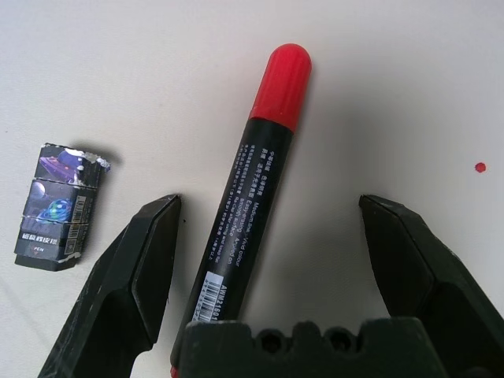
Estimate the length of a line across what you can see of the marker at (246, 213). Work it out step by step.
Actual size ≈ 1.7 cm
Endpoints: (219, 205), (266, 220)
Size in pixels = √((266 − 219)² + (220 − 205)²) = 49 px
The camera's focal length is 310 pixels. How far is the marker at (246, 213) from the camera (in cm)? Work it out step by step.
Depth = focal length × actual size / size in pixels = 310 × 1.7 / 49 = 10.8 cm
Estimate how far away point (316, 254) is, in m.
0.122
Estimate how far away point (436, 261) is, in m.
0.080
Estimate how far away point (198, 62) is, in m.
0.125
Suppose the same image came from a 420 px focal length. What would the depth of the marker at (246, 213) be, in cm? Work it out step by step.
Depth = focal length × actual size / size in pixels = 420 × 1.7 / 49 = 14.6 cm
